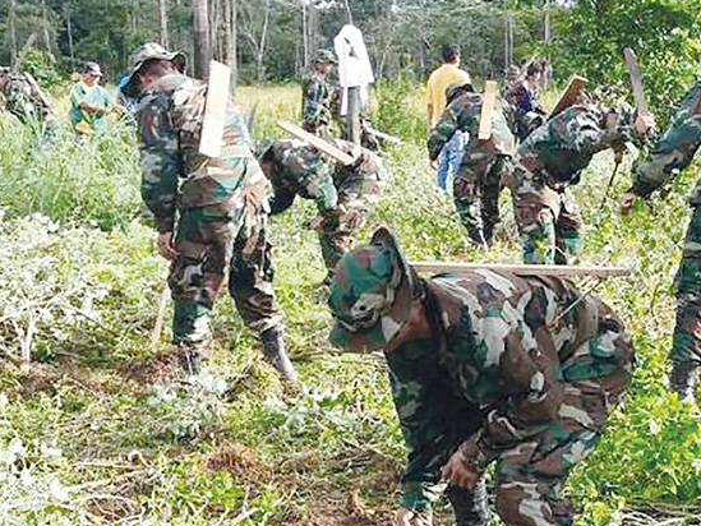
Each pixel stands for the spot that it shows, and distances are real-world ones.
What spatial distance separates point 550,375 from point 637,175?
7.10 ft

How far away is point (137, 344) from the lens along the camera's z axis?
605 centimetres

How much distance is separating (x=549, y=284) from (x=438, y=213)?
6.58m

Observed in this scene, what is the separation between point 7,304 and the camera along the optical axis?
5989 mm

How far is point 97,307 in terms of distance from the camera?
255 inches

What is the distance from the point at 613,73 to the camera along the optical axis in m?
11.0

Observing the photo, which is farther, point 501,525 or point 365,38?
point 365,38

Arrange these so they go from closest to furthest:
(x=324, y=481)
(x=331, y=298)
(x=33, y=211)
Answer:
(x=331, y=298)
(x=324, y=481)
(x=33, y=211)

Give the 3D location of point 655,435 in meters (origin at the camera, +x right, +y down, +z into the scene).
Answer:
(0.94, 0.53, 3.52)

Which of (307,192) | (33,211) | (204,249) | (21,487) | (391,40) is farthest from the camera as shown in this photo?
(391,40)

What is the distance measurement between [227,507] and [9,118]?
784 cm

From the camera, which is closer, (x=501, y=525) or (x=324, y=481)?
(x=501, y=525)

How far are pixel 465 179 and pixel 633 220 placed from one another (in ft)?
6.26

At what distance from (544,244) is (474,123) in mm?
1403

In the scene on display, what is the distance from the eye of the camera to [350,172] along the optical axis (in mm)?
6577

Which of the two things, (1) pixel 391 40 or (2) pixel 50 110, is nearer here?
(2) pixel 50 110

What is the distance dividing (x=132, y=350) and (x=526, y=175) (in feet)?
7.92

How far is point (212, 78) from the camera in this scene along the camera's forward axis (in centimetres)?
507

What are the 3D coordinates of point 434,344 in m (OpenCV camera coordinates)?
(0.20, 0.19, 2.77)

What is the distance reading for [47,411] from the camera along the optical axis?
4.96 meters

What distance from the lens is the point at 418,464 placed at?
3.09 meters

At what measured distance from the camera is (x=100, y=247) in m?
7.45

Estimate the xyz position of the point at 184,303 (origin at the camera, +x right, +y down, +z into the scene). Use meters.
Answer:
(-0.71, 0.18, 5.20)
